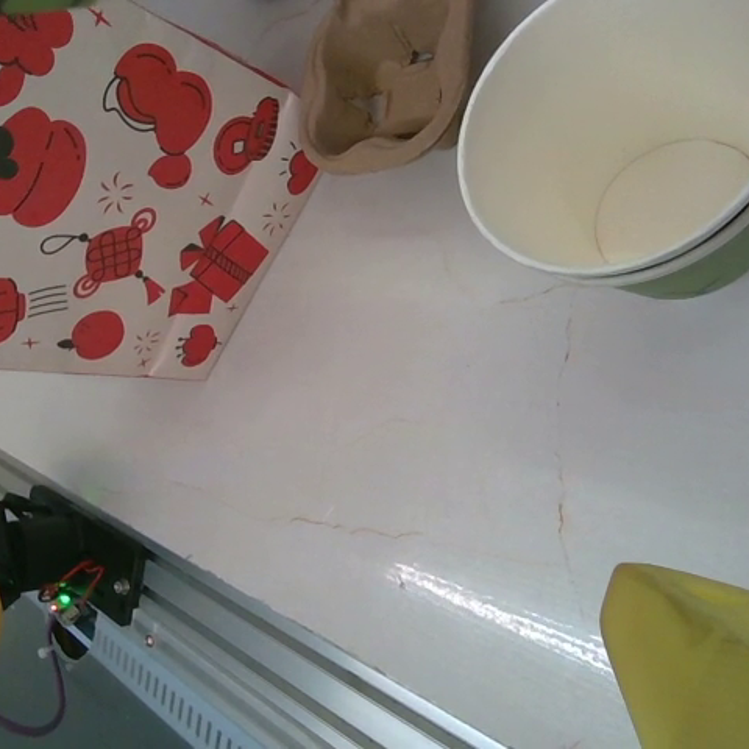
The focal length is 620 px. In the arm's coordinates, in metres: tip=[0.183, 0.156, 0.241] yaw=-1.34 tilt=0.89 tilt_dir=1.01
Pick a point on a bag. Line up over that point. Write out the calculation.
Bag: at (67, 191)
Going straight down, the gripper lands at: (648, 499)
Offset right in the image ≈ -0.215 m
Offset up in the image ≈ 0.149 m
Image right, in the arm's axes = (cos(yaw), sin(yaw)) = (cos(-1.34), sin(-1.34)) = (0.229, -0.973)
Image up, in the arm's axes = (-sin(yaw), cos(yaw)) = (0.973, 0.229)
Move = offset right × image right + offset up × image up = -0.215 × (0.229, -0.973) + 0.149 × (0.973, 0.229) = (0.096, 0.243) m
New position = tip + move = (0.183, 0.156) + (0.096, 0.243) = (0.279, 0.399) m
Length of the move = √(0.096² + 0.243²) = 0.261 m
Lined up to begin with (within 0.02 m)? 0.261 ≥ 0.02, so no
